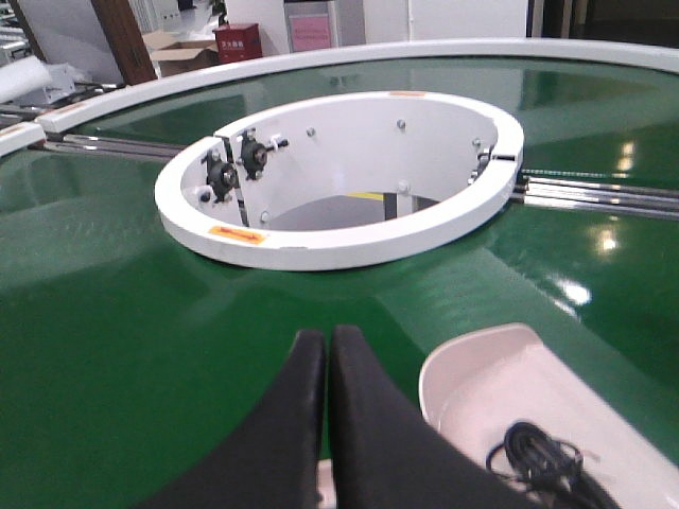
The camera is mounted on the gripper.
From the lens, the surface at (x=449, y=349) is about forty-three centimetres away.
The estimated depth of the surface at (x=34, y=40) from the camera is one hundred ninety-eight centimetres.
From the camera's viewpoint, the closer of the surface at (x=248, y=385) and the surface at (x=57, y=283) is the surface at (x=248, y=385).
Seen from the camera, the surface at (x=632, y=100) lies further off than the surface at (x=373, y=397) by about ninety-six centimetres.
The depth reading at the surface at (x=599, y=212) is sixty-eight centimetres.
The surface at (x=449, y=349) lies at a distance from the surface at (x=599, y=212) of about thirty-eight centimetres.
